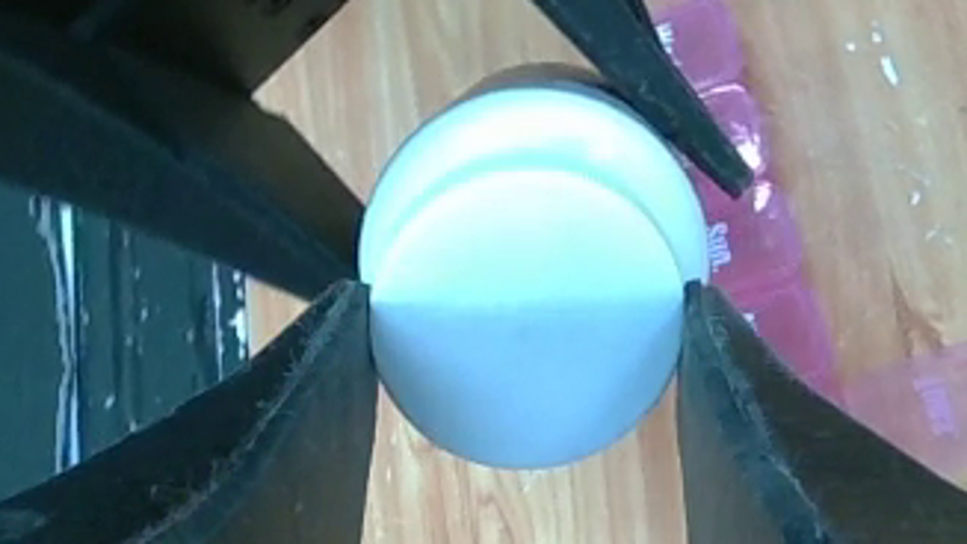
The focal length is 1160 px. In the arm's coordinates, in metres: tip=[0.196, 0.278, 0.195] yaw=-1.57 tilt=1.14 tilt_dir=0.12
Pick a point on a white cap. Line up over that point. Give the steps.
White cap: pixel (533, 243)
Spot straight below the gripper: (530, 315)
Offset right in the image ~ 0.004 m
Offset up in the image ~ 0.006 m
Image right, in the arm's axes = (cos(yaw), sin(yaw)) = (cos(-1.57), sin(-1.57)) = (0.001, -1.000)
Image up, in the arm's axes = (-sin(yaw), cos(yaw)) = (1.000, 0.001)
Move = offset right * image right + offset up * image up = 0.004 * (0.001, -1.000) + 0.006 * (1.000, 0.001) = (0.006, -0.004) m
Goal = tip + move = (0.196, 0.278) + (0.006, -0.004) = (0.202, 0.274) m
Length of the move = sqrt(0.006**2 + (-0.004)**2) = 0.007 m
Already lined up (within 0.02 m)? 0.007 < 0.02, so yes
